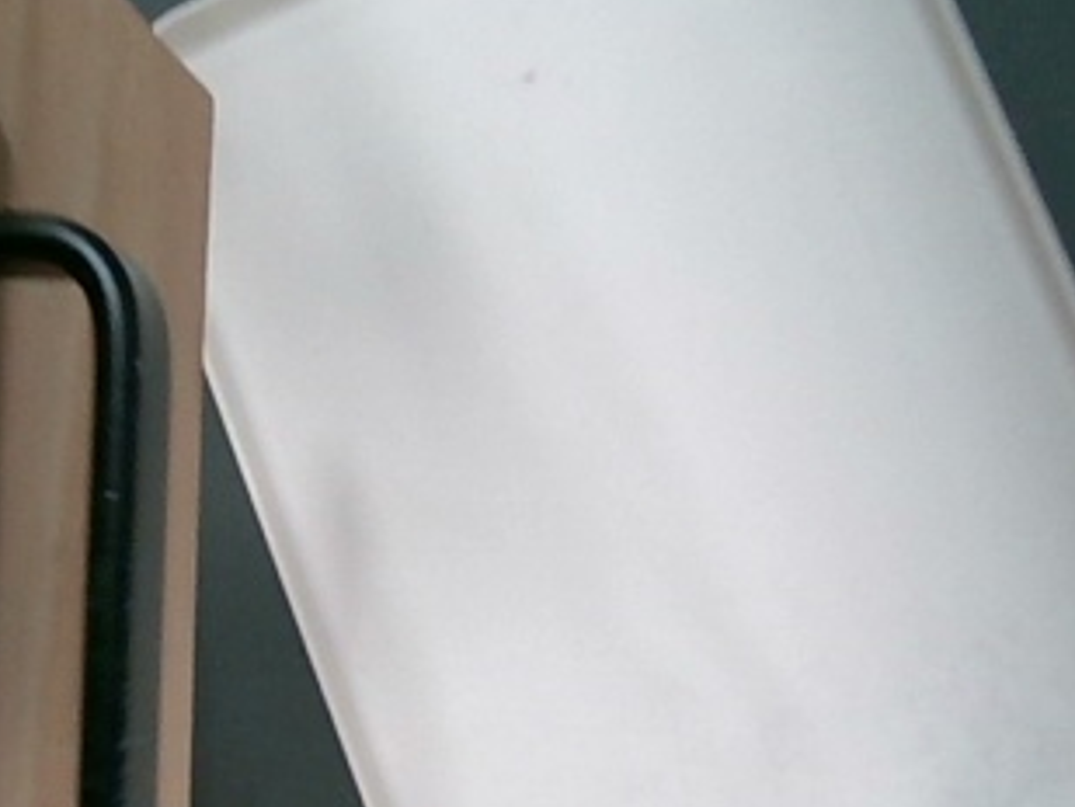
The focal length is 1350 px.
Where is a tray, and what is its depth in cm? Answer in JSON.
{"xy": [763, 634], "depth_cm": 43.1}
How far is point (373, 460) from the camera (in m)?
0.452
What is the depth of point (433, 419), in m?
0.449
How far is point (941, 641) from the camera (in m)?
0.422
